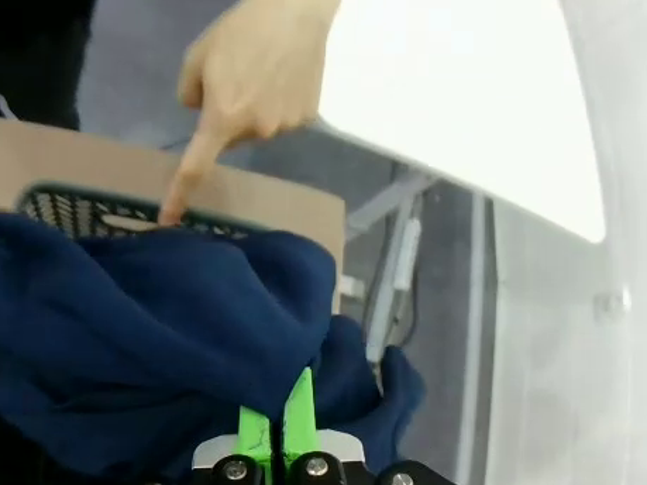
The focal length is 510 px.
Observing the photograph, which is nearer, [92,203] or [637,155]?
[92,203]

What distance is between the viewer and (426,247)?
5.921 feet

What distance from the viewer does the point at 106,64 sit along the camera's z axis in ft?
4.966

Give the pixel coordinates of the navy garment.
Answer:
(124, 323)

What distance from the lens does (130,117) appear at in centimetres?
149.0

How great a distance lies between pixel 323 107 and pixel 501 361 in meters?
1.294

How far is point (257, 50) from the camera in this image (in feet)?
0.984

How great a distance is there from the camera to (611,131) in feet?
4.728

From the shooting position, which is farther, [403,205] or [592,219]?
[403,205]

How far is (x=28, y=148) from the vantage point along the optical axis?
0.483 meters

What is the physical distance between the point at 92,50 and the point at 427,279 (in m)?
1.383

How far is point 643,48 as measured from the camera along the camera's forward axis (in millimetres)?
1348

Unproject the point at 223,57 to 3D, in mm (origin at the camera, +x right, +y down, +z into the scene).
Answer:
(-59, -114, 298)

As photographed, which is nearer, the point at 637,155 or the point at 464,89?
the point at 464,89

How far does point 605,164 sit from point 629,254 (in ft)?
1.053

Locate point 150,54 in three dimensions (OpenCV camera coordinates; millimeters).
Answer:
(-571, -645, 1593)

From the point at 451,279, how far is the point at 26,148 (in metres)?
1.557

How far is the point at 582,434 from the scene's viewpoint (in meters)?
1.238
